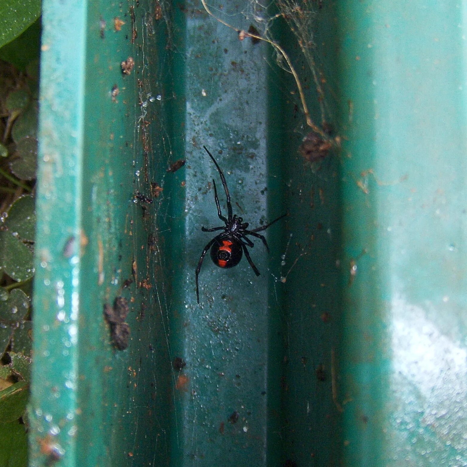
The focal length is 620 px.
**How long is the black widow spider at (x=230, y=236) at its longest point? (Unit: mm)**
approx. 44 mm

